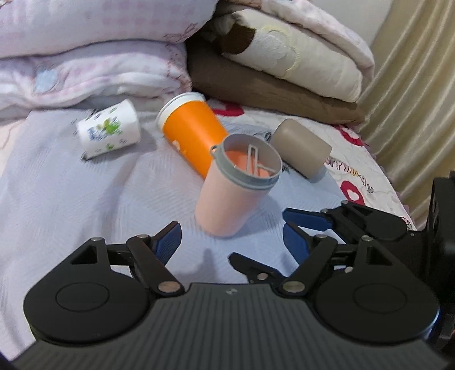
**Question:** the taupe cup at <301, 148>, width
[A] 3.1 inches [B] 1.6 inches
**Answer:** A

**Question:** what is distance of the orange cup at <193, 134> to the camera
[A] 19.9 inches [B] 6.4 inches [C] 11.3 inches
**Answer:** C

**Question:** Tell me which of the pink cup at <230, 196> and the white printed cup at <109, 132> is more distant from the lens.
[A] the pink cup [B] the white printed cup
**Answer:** B

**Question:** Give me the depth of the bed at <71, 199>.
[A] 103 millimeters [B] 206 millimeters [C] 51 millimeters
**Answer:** B

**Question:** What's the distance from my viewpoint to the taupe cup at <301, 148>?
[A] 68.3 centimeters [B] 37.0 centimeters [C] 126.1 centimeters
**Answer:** B

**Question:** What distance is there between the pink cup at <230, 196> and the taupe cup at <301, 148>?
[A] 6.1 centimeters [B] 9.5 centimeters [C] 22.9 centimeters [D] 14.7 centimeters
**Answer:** C

